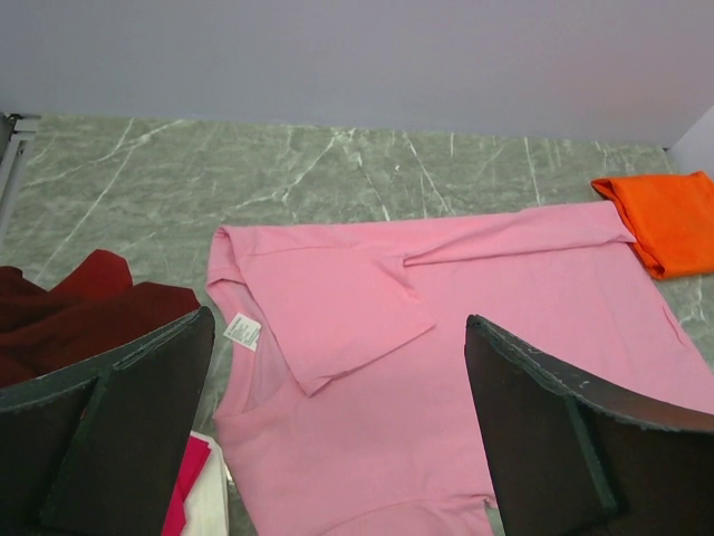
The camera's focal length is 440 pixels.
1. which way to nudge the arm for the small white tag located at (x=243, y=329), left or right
left
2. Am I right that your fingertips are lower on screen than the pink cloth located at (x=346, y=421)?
no
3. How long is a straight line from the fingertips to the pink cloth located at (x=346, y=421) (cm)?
33.4
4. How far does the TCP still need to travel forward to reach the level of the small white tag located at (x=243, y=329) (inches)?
6.9
